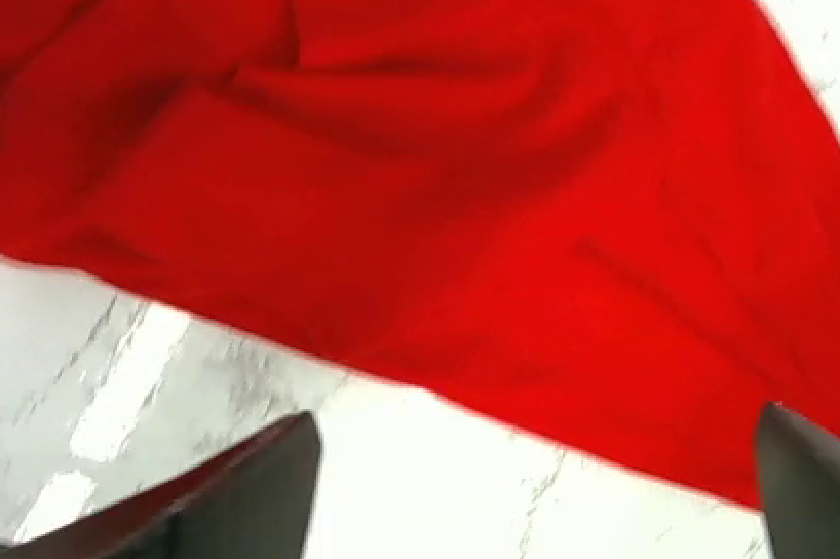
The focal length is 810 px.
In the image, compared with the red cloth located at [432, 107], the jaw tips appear lower.
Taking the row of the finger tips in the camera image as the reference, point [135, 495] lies below it.
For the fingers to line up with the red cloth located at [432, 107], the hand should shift 4 cm to the left.
